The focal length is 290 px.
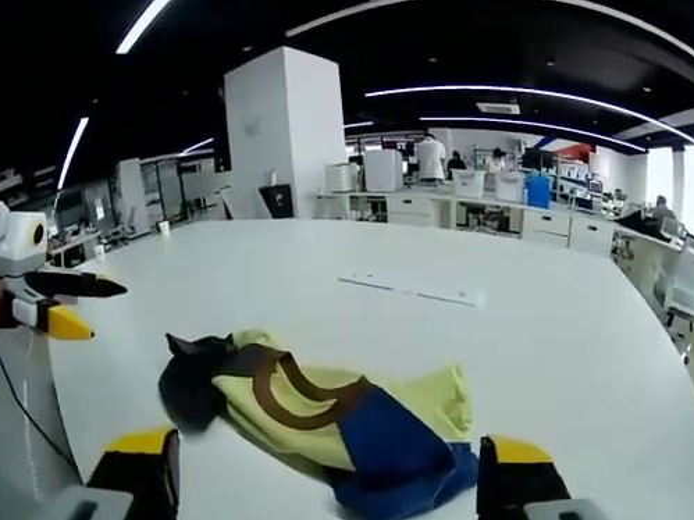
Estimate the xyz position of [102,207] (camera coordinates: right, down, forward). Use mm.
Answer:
(-5071, -1330, 4530)

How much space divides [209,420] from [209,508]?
10.8 cm

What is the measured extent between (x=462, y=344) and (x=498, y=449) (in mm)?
318

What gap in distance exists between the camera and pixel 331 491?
176 millimetres

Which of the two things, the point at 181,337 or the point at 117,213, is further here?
the point at 117,213

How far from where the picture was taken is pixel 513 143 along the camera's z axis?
541.1cm

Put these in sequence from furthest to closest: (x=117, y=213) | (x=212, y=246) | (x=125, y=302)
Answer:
1. (x=117, y=213)
2. (x=212, y=246)
3. (x=125, y=302)

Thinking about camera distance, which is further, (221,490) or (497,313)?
(497,313)

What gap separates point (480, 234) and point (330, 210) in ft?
7.736

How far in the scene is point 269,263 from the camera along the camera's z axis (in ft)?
2.497

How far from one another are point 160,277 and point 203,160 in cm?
631.0

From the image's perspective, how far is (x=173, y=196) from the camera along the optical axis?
5.737 metres

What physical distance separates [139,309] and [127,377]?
27.5 cm

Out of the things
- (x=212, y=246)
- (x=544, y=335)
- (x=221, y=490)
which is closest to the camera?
(x=221, y=490)

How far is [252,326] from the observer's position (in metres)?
0.445

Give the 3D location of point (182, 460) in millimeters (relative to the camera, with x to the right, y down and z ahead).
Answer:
(-152, 183, 193)

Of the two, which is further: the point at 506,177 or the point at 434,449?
the point at 506,177

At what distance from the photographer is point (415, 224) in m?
2.427

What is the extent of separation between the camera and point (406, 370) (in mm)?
323

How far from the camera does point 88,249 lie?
142.61 inches

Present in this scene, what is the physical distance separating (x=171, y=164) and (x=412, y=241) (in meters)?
6.667

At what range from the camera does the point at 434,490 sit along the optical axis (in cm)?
15.7

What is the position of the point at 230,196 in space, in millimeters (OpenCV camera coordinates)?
(-771, -444, 1831)
